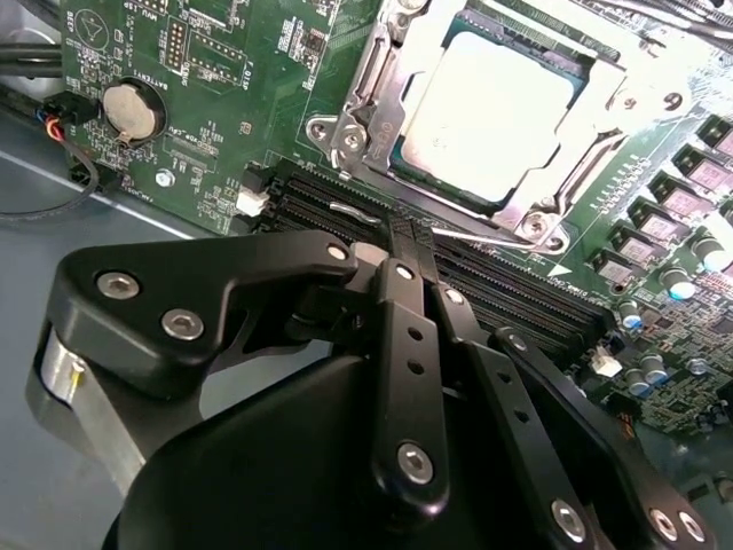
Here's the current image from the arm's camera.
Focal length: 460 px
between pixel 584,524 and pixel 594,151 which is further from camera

pixel 594,151

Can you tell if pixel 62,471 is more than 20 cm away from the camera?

nope

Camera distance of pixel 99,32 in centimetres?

15.4 cm

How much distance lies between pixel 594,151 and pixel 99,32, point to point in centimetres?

16.9 cm

